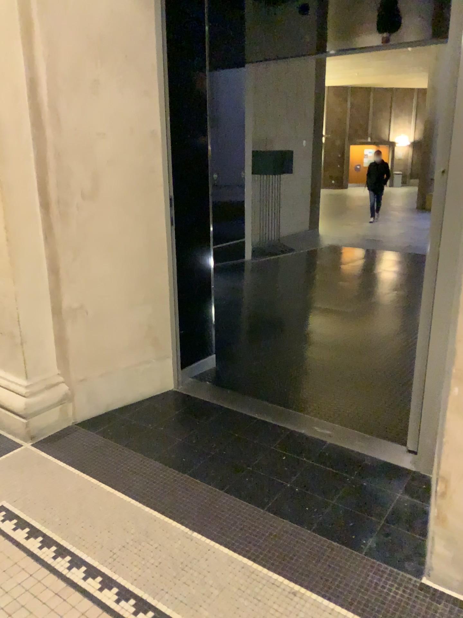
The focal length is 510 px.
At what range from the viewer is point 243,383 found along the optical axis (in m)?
3.13

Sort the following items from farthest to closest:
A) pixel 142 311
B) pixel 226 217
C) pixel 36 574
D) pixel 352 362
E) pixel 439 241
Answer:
pixel 352 362
pixel 226 217
pixel 142 311
pixel 439 241
pixel 36 574

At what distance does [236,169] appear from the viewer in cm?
311

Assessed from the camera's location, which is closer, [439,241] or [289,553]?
[289,553]

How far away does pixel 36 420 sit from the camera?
2527 mm

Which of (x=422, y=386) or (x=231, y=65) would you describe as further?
(x=231, y=65)

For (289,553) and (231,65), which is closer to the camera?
(289,553)

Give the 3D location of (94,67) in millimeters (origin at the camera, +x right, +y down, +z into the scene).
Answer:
(-625, -1074, 2342)

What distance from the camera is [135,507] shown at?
201 centimetres

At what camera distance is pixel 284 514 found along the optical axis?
6.47 ft

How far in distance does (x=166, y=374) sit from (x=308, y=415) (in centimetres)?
85

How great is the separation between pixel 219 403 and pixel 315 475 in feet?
2.60

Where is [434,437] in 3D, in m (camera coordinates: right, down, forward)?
(0.85, 0.56, 2.12)

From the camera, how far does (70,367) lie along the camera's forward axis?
2613 millimetres

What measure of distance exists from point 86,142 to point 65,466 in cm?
148

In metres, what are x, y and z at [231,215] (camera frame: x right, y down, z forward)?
(0.01, -0.55, 3.23)

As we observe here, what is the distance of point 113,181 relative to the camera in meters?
2.52

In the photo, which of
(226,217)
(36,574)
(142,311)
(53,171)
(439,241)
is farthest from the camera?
(226,217)

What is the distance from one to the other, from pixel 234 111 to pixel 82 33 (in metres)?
0.99

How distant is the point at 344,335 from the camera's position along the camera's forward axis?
3.86 m

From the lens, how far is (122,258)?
264cm

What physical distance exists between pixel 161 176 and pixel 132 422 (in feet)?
4.22

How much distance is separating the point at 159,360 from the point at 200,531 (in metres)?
1.20
